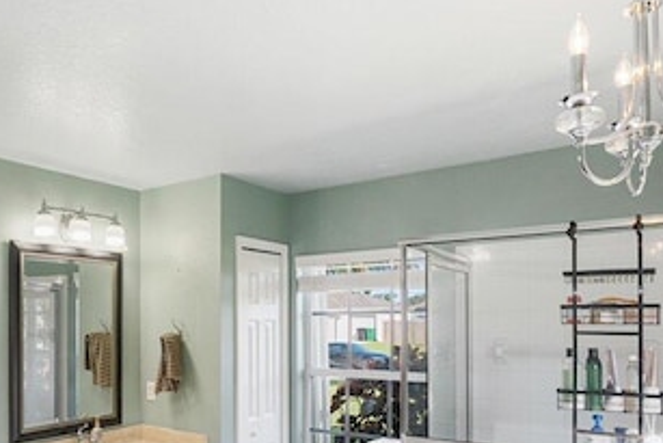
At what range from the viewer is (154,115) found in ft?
8.59

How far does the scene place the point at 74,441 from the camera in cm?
319

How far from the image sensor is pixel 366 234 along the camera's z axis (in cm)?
405

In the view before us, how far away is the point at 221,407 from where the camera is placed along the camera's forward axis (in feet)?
11.3

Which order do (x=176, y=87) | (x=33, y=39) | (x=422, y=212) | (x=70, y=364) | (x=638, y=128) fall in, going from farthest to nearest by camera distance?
(x=422, y=212) → (x=70, y=364) → (x=176, y=87) → (x=33, y=39) → (x=638, y=128)

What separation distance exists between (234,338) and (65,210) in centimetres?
132

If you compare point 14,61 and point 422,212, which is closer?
point 14,61

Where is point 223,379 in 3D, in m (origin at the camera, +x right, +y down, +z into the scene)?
(-0.69, 0.99, 3.47)

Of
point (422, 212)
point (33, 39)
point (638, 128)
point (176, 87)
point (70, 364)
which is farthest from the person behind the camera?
point (422, 212)

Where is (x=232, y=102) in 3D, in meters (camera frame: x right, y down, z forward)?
(-0.45, -0.50, 2.55)

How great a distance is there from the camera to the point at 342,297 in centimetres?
418

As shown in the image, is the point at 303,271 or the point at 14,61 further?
the point at 303,271

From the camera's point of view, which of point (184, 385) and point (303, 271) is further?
point (303, 271)

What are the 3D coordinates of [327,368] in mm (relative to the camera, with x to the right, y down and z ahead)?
(-51, 1075, 4146)

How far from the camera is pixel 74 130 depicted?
107 inches

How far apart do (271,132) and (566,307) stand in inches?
72.2

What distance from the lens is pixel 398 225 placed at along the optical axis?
13.0 ft

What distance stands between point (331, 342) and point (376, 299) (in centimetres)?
48

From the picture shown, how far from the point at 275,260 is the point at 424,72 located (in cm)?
207

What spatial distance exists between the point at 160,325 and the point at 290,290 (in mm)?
999

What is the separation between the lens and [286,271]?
423cm

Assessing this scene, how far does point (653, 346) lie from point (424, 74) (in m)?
1.93

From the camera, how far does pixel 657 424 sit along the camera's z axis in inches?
119
